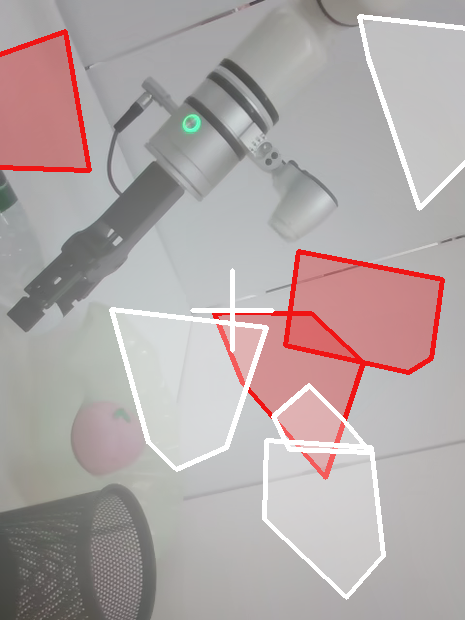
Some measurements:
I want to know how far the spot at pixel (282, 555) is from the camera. Roughly 21.1 inches from the viewpoint.
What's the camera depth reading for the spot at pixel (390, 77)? It's roughly 30.3 inches from the lens.
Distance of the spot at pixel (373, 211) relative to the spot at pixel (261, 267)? Somewhere around 7.4 inches.
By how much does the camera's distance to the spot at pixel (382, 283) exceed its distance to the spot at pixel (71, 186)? Roughly 7.6 inches farther from the camera.
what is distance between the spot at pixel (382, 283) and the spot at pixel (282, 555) It's about 17.2 inches.
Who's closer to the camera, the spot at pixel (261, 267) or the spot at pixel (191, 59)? The spot at pixel (191, 59) is in front.
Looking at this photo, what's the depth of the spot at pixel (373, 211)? Somewhere near 33.8 inches.
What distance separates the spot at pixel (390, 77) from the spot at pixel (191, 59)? Somewhere around 10.3 inches.
